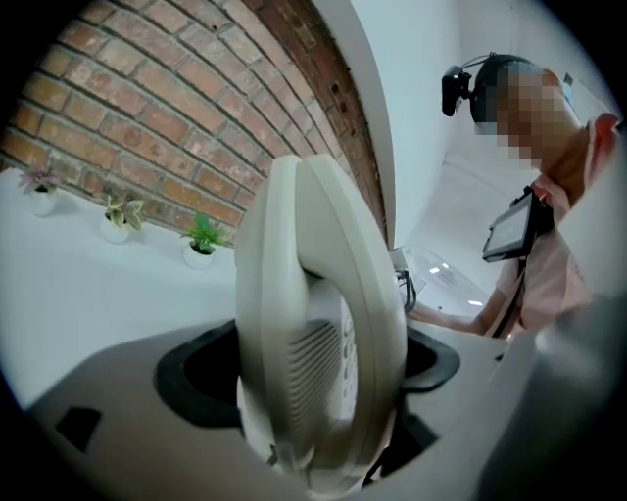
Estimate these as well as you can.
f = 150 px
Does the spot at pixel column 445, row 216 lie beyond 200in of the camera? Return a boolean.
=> False
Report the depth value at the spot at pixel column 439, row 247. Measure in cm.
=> The depth is 278.3cm.
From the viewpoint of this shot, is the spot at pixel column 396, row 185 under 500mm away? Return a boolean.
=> False
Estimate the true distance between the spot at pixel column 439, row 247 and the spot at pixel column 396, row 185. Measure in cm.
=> The distance is about 318.4cm.
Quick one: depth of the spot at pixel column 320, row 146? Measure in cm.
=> 44.6cm from the camera.
